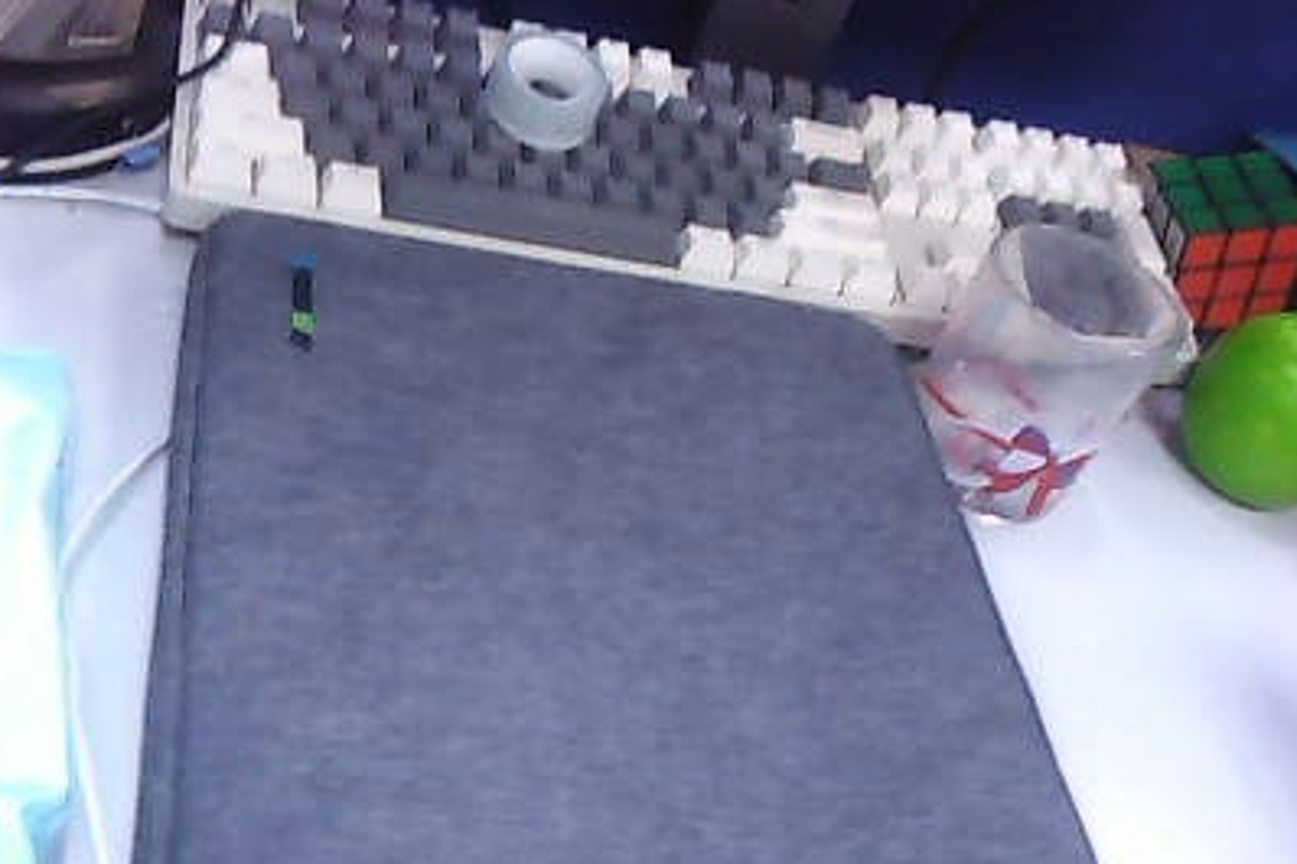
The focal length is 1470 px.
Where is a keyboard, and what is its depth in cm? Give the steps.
Pixel: (715, 177)
Endpoints: (180, 90), (1155, 242)
Size in the image = sqrt((1155 - 180)^2 + (242 - 90)^2) = 987 px
Actual size ≈ 43.2 cm
Distance from the camera = focal length * actual size / size in the image = 1470 * 43.2 / 987 = 64.3 cm
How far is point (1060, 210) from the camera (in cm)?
67.0
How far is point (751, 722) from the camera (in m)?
0.440
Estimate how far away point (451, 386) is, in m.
0.502
